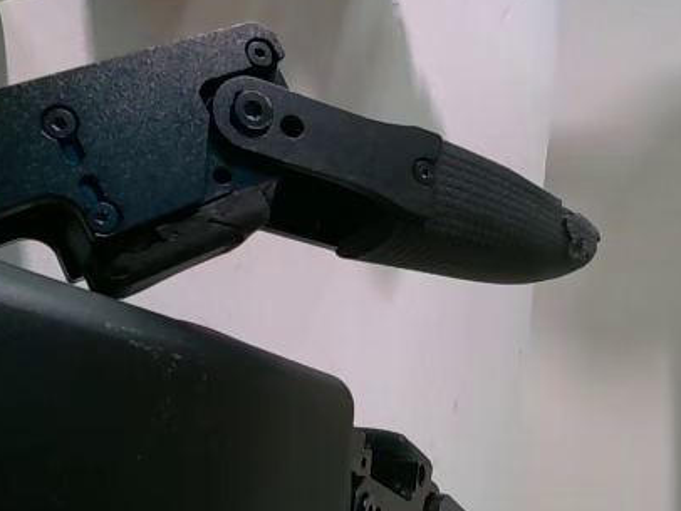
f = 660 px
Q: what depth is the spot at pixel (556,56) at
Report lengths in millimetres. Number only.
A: 740
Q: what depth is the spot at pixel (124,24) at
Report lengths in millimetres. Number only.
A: 184
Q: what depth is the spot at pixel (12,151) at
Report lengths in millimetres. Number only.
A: 71
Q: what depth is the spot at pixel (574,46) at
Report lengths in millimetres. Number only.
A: 740
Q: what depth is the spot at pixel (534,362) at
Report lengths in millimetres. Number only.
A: 646
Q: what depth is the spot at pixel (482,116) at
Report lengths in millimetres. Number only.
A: 500
